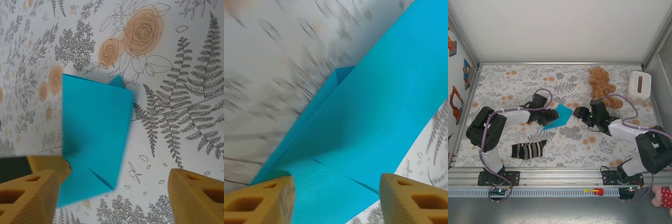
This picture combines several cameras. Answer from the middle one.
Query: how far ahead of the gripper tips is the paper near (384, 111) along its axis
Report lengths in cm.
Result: 3.6
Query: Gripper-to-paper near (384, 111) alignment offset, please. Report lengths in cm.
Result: right by 2.9 and up by 2.2
